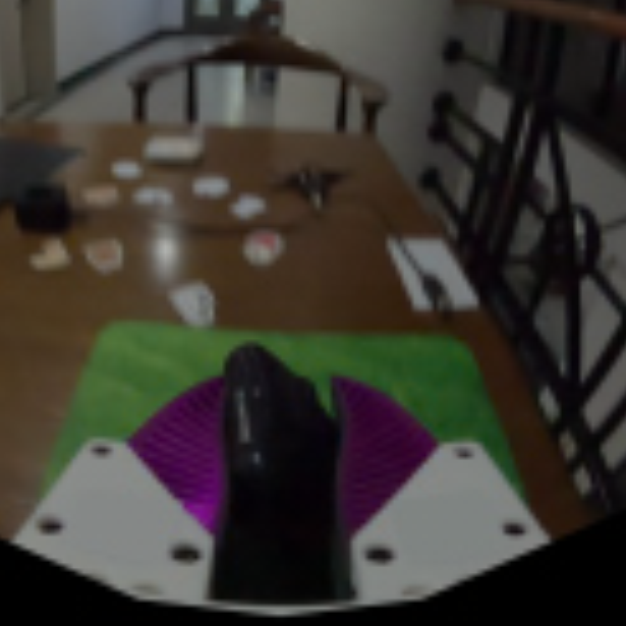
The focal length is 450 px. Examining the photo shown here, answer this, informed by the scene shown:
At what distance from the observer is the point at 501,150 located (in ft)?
3.368

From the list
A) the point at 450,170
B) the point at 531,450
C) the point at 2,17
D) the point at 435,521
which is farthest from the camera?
the point at 2,17

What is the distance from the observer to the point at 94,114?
2.669m

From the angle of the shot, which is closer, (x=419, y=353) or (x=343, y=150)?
(x=419, y=353)

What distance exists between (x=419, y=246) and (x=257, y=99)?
3426 millimetres

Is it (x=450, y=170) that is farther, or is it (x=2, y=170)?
(x=450, y=170)

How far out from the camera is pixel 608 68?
2863mm

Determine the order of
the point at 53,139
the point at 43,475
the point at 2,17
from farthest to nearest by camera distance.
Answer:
the point at 2,17, the point at 53,139, the point at 43,475

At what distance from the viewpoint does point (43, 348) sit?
0.265 metres

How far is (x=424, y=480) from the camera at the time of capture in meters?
0.097

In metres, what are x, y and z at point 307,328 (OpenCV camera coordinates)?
(-0.003, 0.011, 0.322)

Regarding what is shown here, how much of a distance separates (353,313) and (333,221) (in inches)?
5.45

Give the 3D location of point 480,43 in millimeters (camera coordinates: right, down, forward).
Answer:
(651, -953, 1343)

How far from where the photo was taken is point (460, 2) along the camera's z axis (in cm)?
111.5

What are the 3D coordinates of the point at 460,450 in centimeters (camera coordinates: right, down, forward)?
(3.8, 3.7, 10.8)

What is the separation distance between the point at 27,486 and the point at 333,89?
1.638 m

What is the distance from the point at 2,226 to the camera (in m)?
0.360

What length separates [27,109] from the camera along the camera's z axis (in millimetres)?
2674

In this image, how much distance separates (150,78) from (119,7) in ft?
14.487

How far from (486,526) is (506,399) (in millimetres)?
226

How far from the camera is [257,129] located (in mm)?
627

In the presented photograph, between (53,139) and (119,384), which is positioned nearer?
(119,384)

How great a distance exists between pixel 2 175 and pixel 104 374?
344 millimetres
